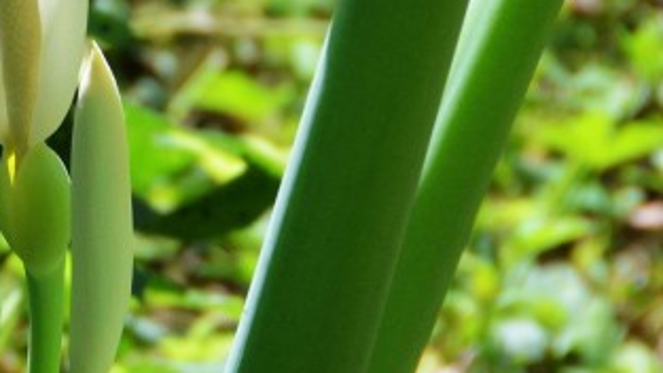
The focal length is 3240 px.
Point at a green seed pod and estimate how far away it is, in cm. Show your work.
Position in the image: (34, 208)
Opposite edges: (28, 153), (43, 274)
Span in pixels = sqrt((43 - 28)**2 + (274 - 153)**2) = 122 px
Actual span ~ 1.2 cm
Depth = focal length * actual span / span in pixels = 3240 * 1.2 / 122 = 31.9 cm
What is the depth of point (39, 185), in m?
0.33
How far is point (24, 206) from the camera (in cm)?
33.2
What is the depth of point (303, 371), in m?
0.33
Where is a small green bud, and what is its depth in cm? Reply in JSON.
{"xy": [98, 223], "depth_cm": 33.7}
